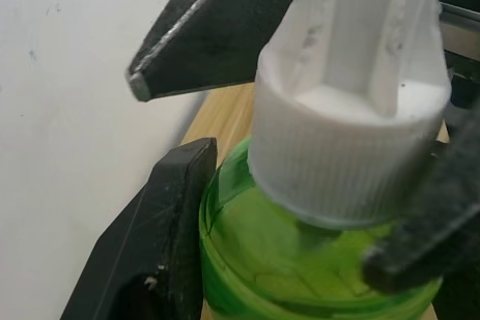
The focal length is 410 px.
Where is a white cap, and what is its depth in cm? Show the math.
Pixel: (354, 86)
Edges: (269, 41), (443, 59)
Size in pixels = sqrt((443 - 269)**2 + (59 - 41)**2) = 175 px
True size ~ 2.4 cm
Distance from the camera = focal length * true size / size in pixels = 410 * 2.4 / 175 = 5.6 cm
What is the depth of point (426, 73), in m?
0.055
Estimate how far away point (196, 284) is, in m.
0.068
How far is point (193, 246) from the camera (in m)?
0.067
